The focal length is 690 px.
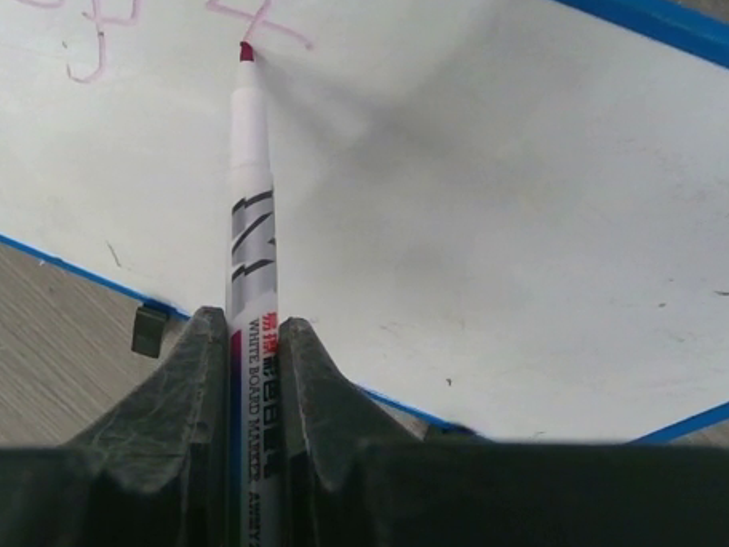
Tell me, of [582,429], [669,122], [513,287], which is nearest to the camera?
[669,122]

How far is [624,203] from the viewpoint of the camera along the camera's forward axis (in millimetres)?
170

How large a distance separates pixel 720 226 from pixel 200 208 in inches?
5.72

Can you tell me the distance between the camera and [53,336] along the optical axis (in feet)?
1.059

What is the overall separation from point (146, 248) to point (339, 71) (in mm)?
132

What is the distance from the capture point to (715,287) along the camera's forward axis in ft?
0.612

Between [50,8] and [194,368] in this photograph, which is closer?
[194,368]

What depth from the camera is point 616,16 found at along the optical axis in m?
0.130

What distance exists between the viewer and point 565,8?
131mm

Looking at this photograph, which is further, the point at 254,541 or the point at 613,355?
the point at 613,355

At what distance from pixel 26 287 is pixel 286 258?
162mm

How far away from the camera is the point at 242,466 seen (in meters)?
0.107

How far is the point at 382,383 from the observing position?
0.950ft

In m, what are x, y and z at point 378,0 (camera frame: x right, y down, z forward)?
(0.002, -0.055, 0.138)

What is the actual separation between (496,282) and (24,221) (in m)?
0.187

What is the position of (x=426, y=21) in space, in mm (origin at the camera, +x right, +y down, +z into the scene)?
(12, -51, 140)

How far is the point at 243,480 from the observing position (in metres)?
0.105

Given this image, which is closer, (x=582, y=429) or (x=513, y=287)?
(x=513, y=287)

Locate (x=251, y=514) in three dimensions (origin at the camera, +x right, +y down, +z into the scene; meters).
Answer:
(-0.017, 0.035, 0.102)

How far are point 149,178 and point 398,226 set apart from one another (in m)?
0.082

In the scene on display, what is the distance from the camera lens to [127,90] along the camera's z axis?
18.2 centimetres

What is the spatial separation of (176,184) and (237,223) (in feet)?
0.286

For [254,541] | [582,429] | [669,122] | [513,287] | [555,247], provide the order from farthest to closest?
1. [582,429]
2. [513,287]
3. [555,247]
4. [669,122]
5. [254,541]
